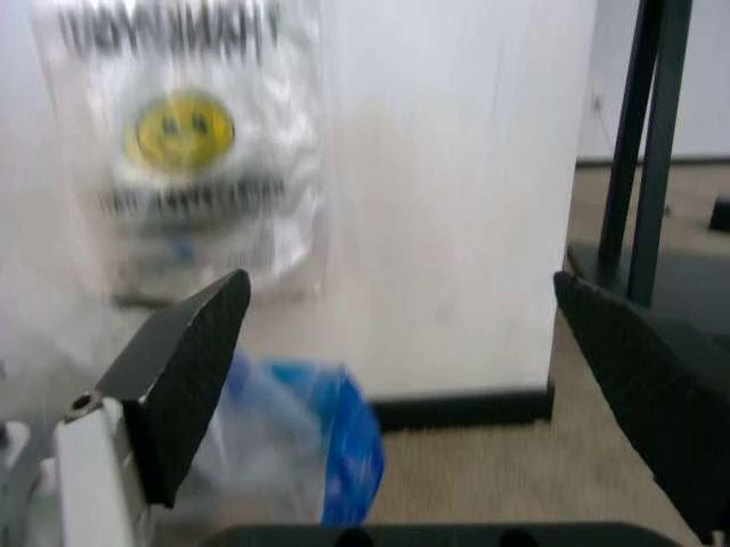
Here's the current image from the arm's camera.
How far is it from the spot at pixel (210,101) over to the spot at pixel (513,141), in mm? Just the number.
383

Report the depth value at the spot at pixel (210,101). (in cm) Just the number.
42.4

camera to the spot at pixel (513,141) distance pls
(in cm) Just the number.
49.1

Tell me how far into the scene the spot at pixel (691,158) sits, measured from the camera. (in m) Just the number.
2.503

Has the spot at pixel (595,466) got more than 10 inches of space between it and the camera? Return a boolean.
true

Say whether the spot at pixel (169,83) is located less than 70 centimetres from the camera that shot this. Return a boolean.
true

